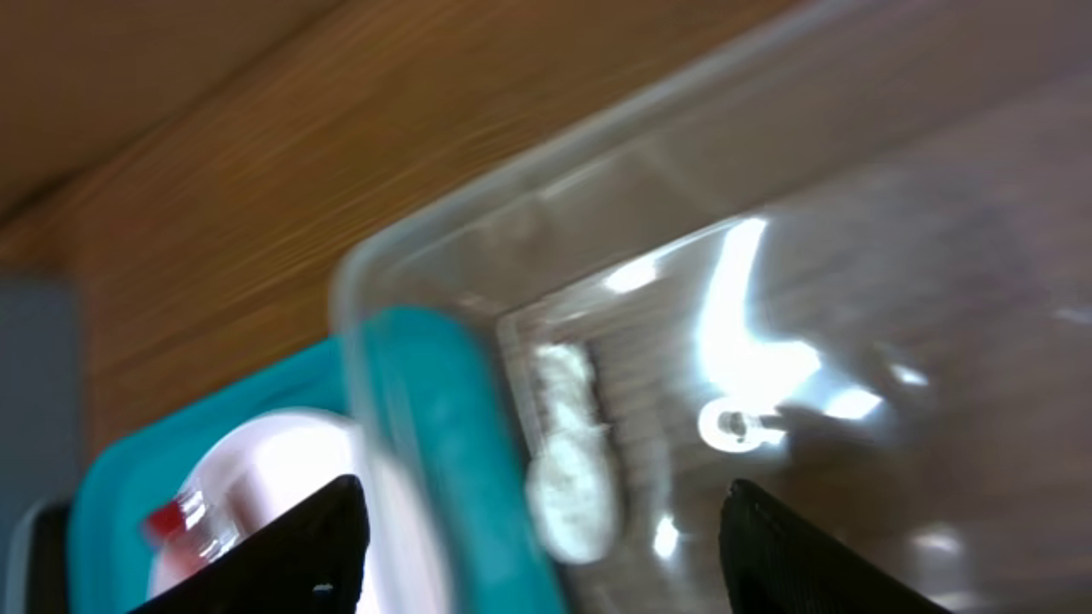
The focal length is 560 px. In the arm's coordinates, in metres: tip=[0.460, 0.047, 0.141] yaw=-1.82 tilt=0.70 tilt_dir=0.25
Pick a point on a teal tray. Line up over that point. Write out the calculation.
Teal tray: at (139, 471)
Going straight down, the gripper lands at: (673, 445)
Error right in the image ~ -0.335 m
Error up in the image ~ -0.029 m
Image right, in the arm's axes = (cos(yaw), sin(yaw)) = (cos(-1.82), sin(-1.82)) = (-0.247, -0.969)
Image up, in the arm's axes = (-sin(yaw), cos(yaw)) = (0.969, -0.247)
Move = error right * image right + error up * image up = -0.335 * (-0.247, -0.969) + (-0.029) * (0.969, -0.247) = (0.055, 0.332) m
Goal = tip + move = (0.460, 0.047) + (0.055, 0.332) = (0.515, 0.379) m
Distance to move = sqrt(0.055**2 + 0.332**2) = 0.337 m
Already lined up (within 0.02 m)? 0.337 >= 0.02, so no
